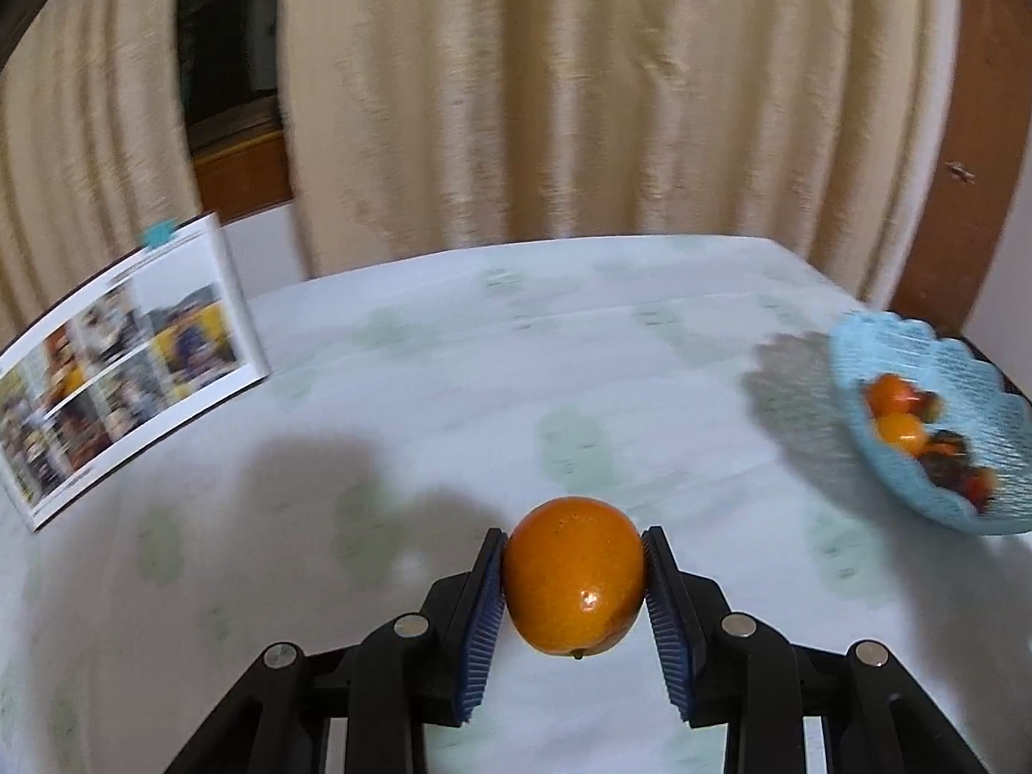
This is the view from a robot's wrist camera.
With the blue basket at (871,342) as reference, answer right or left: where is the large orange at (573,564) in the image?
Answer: Left
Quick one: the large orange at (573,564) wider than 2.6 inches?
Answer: Nope
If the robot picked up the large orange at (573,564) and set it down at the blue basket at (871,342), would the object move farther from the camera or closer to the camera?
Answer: Farther
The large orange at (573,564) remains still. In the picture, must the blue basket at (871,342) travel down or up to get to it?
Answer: Down
